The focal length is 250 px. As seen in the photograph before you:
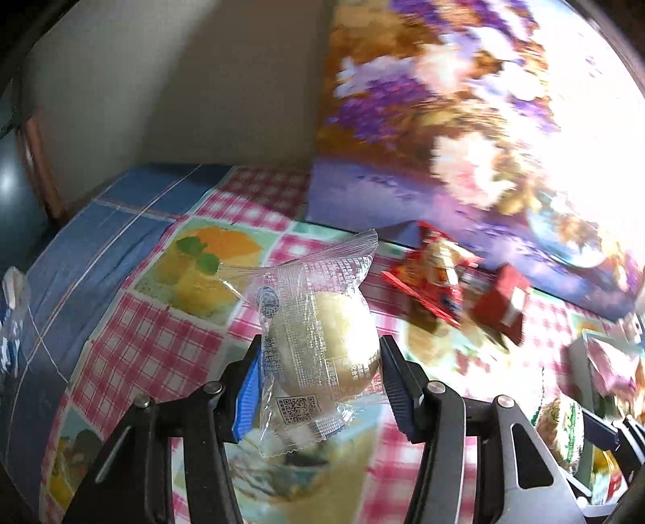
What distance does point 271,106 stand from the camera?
0.960ft

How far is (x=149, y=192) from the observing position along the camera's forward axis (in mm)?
306

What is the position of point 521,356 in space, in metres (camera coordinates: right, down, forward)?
(0.184, 0.074, 0.165)

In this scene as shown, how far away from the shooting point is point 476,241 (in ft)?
0.723

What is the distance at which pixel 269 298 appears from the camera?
0.102 m

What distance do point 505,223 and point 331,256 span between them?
20.8cm

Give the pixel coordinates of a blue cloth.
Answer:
(81, 250)

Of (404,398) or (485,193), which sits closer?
(404,398)

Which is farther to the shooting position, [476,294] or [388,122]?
[476,294]

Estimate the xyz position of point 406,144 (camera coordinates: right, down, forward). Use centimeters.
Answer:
(7.8, -12.1, 19.5)

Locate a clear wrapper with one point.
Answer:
(322,343)

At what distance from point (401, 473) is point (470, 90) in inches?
12.03

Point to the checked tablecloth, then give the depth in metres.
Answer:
(161, 343), 0.158 metres

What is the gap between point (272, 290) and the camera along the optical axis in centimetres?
10.2

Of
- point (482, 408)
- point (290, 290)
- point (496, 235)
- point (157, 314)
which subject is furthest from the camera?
point (496, 235)

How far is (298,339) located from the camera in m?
0.094

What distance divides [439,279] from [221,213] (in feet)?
0.789

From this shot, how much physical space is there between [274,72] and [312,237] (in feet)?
0.833

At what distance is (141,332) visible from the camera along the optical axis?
16.1cm

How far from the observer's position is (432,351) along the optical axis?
0.561ft
